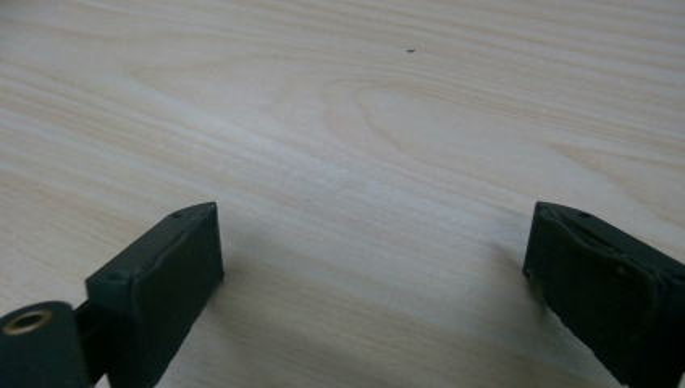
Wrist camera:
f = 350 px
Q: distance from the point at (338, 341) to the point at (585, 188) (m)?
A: The distance is about 0.091 m.
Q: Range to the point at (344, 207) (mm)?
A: It's 109 mm away.
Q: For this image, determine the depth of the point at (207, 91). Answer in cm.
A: It's 13.1 cm away.
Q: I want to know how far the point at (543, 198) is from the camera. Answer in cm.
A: About 11.0 cm.
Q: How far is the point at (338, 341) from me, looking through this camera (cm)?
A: Its depth is about 9.1 cm.
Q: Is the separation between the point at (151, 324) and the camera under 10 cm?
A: Yes
